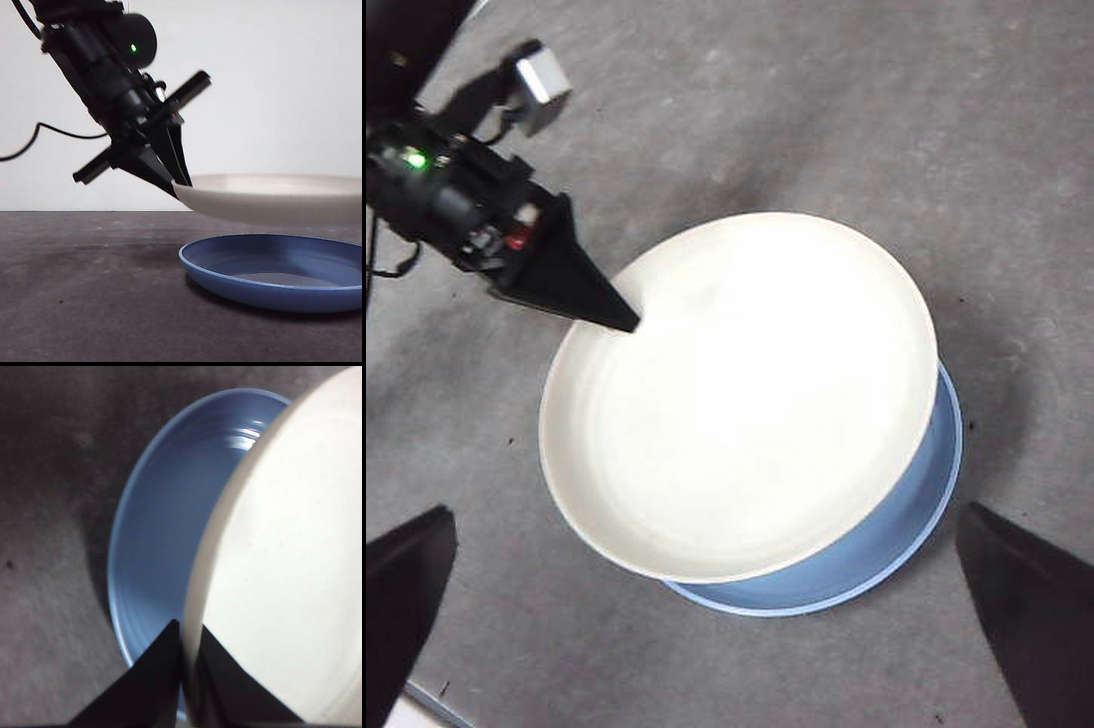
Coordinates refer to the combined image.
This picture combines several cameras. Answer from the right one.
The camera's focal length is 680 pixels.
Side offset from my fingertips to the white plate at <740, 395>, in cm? right: 1.7
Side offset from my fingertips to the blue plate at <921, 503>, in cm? right: 10.7
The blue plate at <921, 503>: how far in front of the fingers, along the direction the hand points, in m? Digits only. 0.188
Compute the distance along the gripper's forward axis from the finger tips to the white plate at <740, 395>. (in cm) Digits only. 22.5
